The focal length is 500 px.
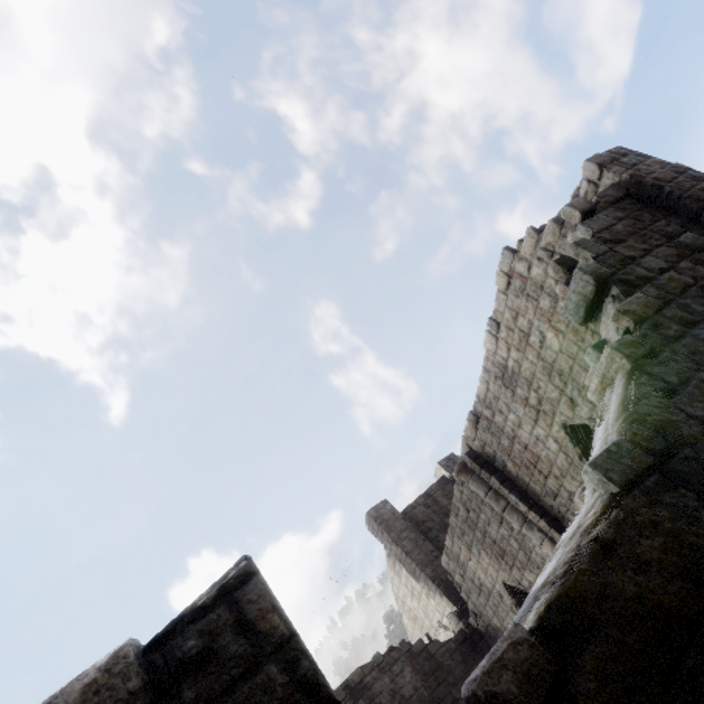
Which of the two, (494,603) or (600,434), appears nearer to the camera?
(600,434)

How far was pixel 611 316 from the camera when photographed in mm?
6022

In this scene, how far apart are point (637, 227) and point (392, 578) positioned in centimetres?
2432

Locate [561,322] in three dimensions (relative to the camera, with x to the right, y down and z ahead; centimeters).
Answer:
(481, -69, 1100)

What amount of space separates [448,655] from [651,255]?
19.7 meters

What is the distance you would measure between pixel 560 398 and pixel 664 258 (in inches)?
226

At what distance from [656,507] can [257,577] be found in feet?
10.2

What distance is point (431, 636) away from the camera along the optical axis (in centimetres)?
2534

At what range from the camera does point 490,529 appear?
17.0 m

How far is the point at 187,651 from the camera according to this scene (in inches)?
112

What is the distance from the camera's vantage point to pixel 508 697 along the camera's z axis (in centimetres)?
293

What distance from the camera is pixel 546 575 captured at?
151 inches

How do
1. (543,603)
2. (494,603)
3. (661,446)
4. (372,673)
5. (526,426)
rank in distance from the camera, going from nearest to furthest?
1. (543,603)
2. (661,446)
3. (526,426)
4. (494,603)
5. (372,673)

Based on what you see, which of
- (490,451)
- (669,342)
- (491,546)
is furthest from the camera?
(491,546)

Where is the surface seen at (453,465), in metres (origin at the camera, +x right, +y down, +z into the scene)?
(5.75, 6.27, 27.78)

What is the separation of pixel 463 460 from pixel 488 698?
13.3 m

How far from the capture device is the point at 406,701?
19.8 meters

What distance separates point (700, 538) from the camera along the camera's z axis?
3.67m

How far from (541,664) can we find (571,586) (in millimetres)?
592

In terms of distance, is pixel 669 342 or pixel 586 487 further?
pixel 669 342

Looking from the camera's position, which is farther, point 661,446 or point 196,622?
point 661,446

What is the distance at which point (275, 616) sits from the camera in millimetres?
2964

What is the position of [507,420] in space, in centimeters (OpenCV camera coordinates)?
(446, 191, 1396)
